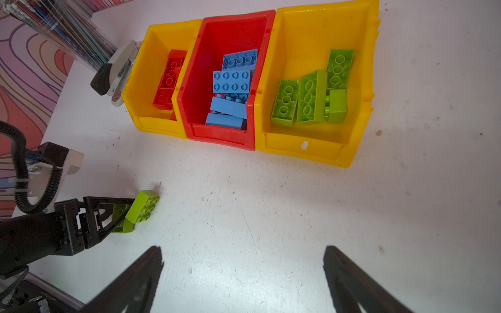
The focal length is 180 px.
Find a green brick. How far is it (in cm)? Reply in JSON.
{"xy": [286, 100], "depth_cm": 26.9}
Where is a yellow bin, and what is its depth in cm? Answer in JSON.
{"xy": [312, 29], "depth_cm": 24.4}
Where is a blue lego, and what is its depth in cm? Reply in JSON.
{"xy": [230, 107], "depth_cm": 26.4}
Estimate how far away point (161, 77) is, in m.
0.359
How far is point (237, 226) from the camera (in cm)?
26.4
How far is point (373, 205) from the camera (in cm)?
21.8
